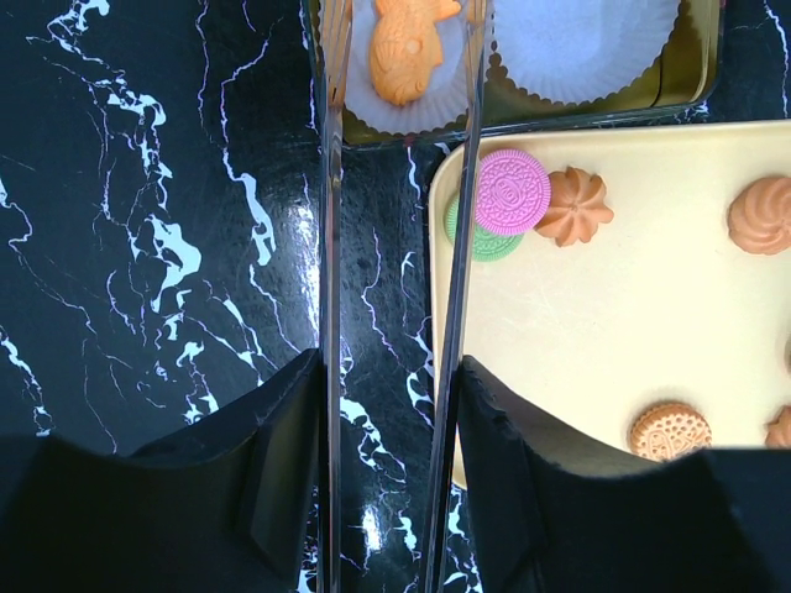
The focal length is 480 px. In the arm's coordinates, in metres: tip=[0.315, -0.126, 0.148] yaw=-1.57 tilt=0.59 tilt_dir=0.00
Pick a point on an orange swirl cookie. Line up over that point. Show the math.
Orange swirl cookie: pixel (759, 215)
Going straight down, the gripper lands at: (393, 269)
Gap right in the image ~ 0.196 m
Gap up in the image ~ 0.037 m
Image right, in the arm's axes = (cos(yaw), sin(yaw)) = (cos(-1.57), sin(-1.57)) = (0.001, -1.000)
Image up, in the arm's axes = (-sin(yaw), cos(yaw)) = (1.000, 0.001)
Move = gap right * image right + gap up * image up = 0.196 * (0.001, -1.000) + 0.037 * (1.000, 0.001) = (0.037, -0.196) m
Goal = tip + move = (0.315, -0.126) + (0.037, -0.196) = (0.352, -0.322) m
Distance to move = sqrt(0.037**2 + (-0.196)**2) = 0.199 m
Already lined up (within 0.02 m)? 0.199 >= 0.02, so no
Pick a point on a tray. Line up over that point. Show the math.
Tray: pixel (622, 321)
Going straight down, the gripper lands at: (393, 269)
Gap right in the image ~ 0.137 m
Gap up in the image ~ -0.028 m
Image right, in the arm's axes = (cos(yaw), sin(yaw)) = (cos(-1.57), sin(-1.57)) = (0.001, -1.000)
Image up, in the arm's axes = (-sin(yaw), cos(yaw)) = (1.000, 0.001)
Move = gap right * image right + gap up * image up = 0.137 * (0.001, -1.000) + (-0.028) * (1.000, 0.001) = (-0.028, -0.137) m
Goal = tip + move = (0.315, -0.126) + (-0.028, -0.137) = (0.287, -0.263) m
Distance to move = sqrt((-0.028)**2 + (-0.137)**2) = 0.140 m
Already lined up (within 0.02 m)? 0.140 >= 0.02, so no
